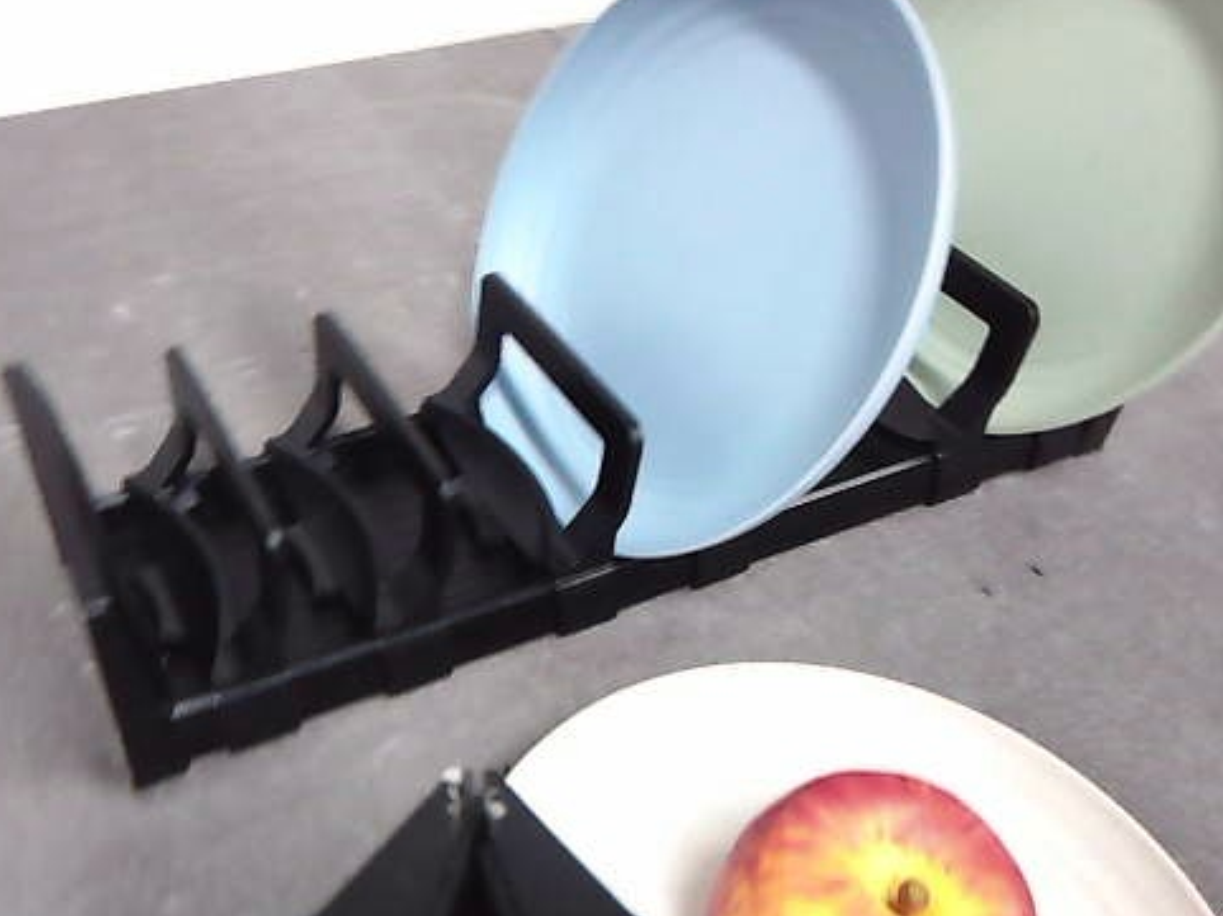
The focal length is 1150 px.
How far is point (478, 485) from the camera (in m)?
0.418
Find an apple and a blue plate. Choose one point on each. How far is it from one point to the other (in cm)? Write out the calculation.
Apple: at (869, 907), depth ≈ 25.6 cm
Blue plate: at (721, 206), depth ≈ 39.4 cm
Offset across the image ≈ 20.0 cm
Depth offset = 39.4 − 25.6 = 13.8 cm
Distance = √(offset across the image² + depth offset²) = √(20.0² + 13.8²) = 24.3 cm
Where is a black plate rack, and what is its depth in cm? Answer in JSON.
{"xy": [265, 589], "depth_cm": 33.6}
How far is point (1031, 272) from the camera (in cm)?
43.9
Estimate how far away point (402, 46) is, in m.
0.731
